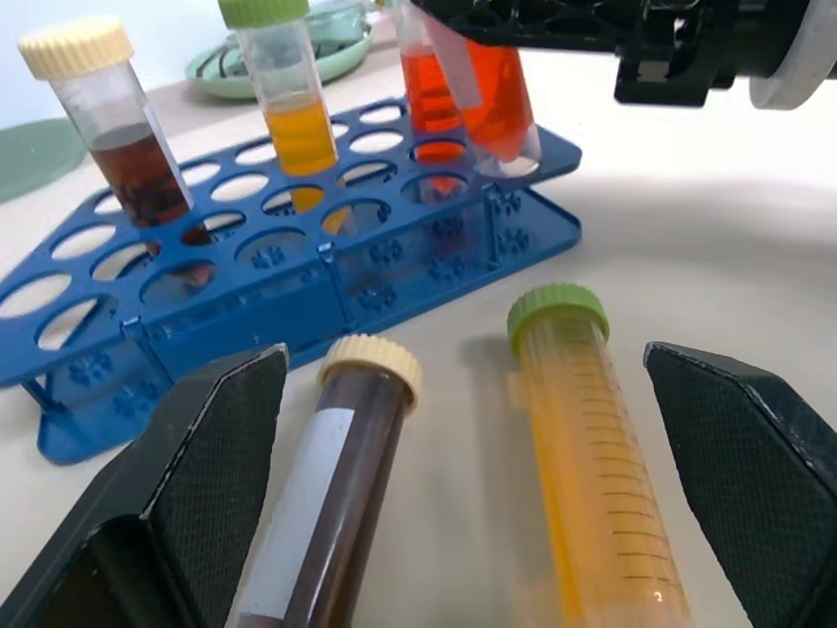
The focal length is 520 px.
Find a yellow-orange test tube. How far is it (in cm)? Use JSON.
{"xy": [611, 552], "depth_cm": 12.2}
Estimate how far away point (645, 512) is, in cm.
12.6
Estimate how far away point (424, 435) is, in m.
0.177
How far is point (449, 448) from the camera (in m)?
0.172
